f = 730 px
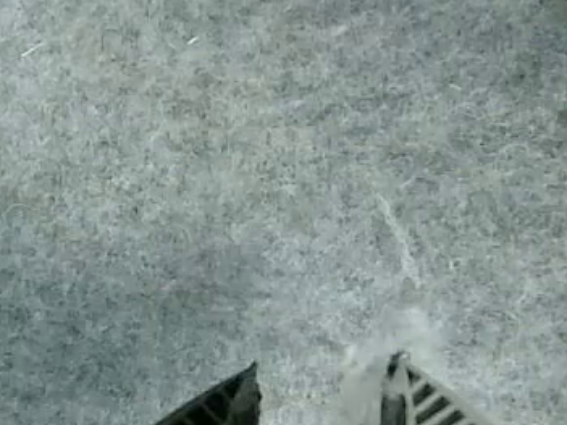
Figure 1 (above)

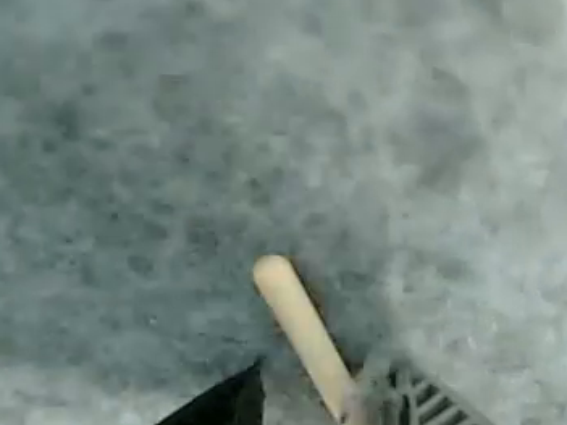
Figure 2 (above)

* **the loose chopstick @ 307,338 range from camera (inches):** 4.1
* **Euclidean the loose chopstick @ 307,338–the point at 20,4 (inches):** 2.2
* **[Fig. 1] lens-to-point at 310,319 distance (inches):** 6.7
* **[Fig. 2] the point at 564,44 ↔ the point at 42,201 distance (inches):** 2.7
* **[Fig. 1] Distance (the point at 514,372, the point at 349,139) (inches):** 2.6
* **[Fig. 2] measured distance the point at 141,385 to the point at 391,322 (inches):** 1.6
